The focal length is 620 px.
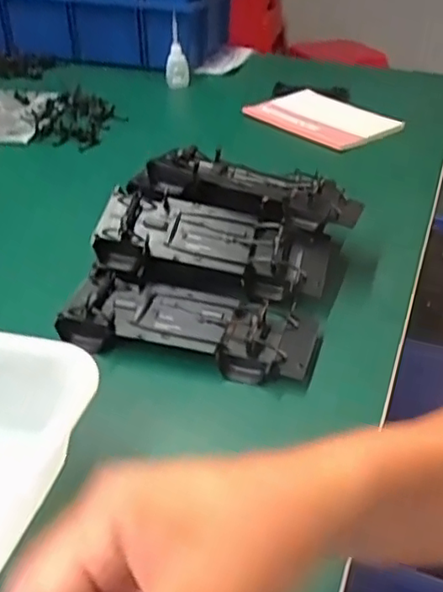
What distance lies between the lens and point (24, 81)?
3.579 feet

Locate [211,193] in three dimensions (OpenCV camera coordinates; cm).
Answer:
(-0.9, -9.3, 57.9)

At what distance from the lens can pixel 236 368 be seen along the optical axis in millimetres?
462

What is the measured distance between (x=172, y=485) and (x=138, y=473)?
0.013 metres

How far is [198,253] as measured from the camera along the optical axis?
0.525 m

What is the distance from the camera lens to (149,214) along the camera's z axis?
0.548m

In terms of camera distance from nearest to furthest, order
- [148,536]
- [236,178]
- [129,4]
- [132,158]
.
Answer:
1. [148,536]
2. [236,178]
3. [132,158]
4. [129,4]

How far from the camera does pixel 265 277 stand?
52.4cm

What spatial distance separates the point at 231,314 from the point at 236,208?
0.117 metres

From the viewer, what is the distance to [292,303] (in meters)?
0.500

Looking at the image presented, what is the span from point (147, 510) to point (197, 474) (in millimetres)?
22

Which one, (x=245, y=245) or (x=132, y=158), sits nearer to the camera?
(x=245, y=245)

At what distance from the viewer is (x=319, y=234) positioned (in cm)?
54.8

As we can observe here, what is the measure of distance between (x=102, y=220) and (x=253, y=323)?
0.169 metres

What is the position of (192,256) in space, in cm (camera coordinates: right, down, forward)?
(-2.3, -3.2, 52.2)

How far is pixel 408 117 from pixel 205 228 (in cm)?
80.0

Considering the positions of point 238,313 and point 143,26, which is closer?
point 238,313

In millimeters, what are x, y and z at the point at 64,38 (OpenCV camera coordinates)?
(-278, -459, 1166)

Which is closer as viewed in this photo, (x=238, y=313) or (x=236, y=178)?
(x=238, y=313)

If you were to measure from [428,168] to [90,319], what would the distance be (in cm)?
85.1

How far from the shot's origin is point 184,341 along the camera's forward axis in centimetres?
46.4

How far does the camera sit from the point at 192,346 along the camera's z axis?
46.2 centimetres

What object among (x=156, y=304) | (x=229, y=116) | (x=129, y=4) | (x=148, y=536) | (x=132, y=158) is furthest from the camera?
(x=129, y=4)
